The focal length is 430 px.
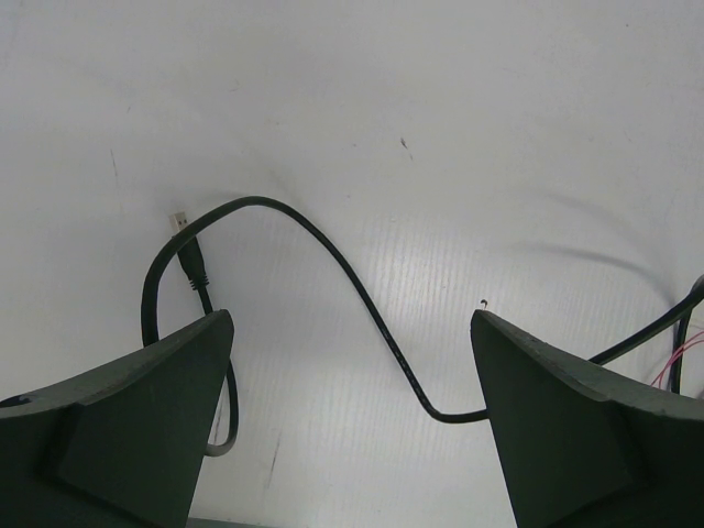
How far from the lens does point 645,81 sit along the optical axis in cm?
30.3

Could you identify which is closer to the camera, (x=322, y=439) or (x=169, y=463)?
(x=169, y=463)

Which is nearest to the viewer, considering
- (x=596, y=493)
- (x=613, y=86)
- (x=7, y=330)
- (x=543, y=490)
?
(x=596, y=493)

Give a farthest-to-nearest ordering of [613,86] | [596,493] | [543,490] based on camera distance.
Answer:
[613,86], [543,490], [596,493]

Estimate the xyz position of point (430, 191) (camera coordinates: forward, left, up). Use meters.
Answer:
(0.290, -0.051, 0.053)

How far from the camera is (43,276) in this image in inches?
10.46

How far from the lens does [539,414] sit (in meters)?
0.095

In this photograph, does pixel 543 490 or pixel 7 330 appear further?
pixel 7 330

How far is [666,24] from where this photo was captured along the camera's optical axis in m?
0.303

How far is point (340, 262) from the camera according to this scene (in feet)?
0.930

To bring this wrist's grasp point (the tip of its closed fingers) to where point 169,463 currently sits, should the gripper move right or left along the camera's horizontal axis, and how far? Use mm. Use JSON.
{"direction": "left", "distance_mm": 42}

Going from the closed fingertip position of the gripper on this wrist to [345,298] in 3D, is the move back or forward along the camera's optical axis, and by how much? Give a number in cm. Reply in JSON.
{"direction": "forward", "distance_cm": 13.7}

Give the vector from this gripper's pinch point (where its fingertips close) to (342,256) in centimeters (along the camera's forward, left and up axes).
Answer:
(13.4, 0.6, 2.6)

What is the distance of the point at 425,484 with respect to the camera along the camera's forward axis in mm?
300

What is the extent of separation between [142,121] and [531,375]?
0.882ft

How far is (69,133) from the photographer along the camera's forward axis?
263 millimetres

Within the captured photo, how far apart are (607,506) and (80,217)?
0.298 meters

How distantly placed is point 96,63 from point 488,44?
0.253 meters

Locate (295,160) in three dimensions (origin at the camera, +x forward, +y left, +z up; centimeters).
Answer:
(27.9, 3.8, 7.2)

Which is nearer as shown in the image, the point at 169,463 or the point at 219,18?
the point at 169,463

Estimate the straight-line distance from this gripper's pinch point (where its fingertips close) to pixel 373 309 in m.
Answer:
0.138

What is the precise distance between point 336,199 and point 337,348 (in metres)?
0.098

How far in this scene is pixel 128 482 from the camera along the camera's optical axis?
0.083 meters

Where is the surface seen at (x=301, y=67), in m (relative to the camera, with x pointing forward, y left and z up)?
(0.277, 0.034, 0.131)

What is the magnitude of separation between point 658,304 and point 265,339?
11.12 inches

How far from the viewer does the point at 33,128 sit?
26.1 cm

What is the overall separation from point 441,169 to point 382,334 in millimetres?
118
